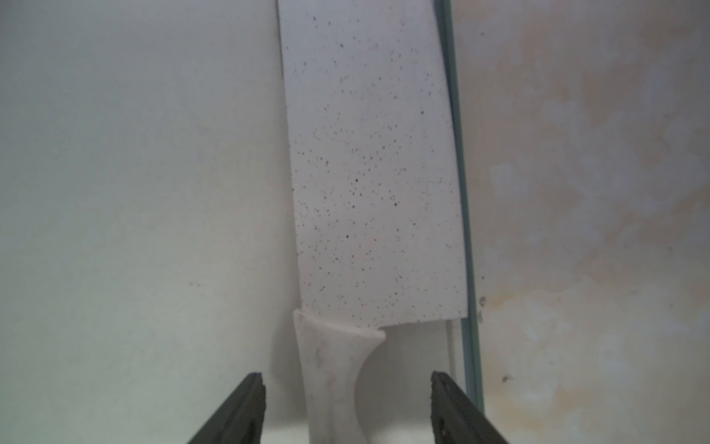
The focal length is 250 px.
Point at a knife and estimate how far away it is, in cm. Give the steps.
Pixel: (368, 172)
Opposite edges: (294, 223), (461, 214)
Apparent span = √((461 - 294)² + (223 - 214)²) = 167 px
Actual span ≈ 6.9 cm
Depth = focal length × actual span / apparent span = 250 × 6.9 / 167 = 10.3 cm
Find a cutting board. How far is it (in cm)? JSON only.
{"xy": [154, 192], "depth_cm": 10.5}
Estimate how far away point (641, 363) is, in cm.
11.3
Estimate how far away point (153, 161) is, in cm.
10.5
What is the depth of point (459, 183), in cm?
10.3
